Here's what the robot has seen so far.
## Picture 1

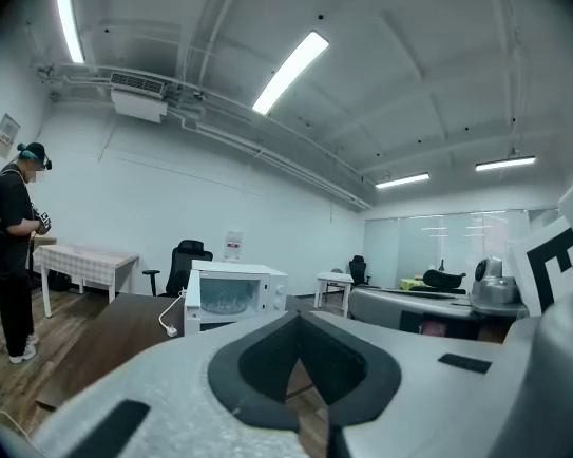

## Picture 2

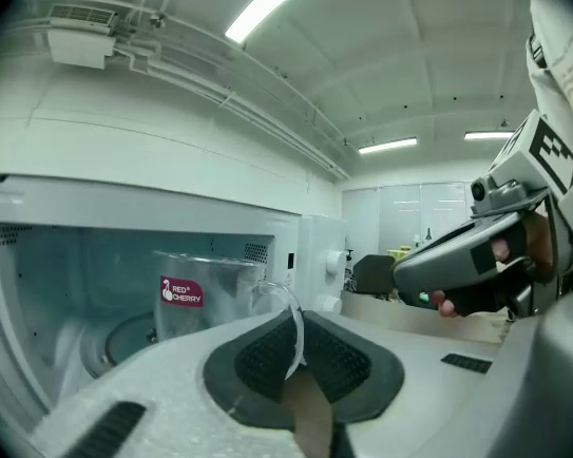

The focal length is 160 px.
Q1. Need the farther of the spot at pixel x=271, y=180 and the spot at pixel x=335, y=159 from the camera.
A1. the spot at pixel x=335, y=159

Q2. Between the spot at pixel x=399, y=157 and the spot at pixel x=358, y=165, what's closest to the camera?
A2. the spot at pixel x=399, y=157

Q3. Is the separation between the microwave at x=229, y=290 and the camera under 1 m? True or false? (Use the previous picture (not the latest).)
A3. true

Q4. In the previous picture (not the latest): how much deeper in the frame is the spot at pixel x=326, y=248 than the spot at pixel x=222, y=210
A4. 1.32 m

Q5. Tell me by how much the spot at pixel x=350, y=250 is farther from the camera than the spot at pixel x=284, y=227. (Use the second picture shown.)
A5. 3.97 m

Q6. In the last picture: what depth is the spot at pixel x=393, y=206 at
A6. 3.53 m

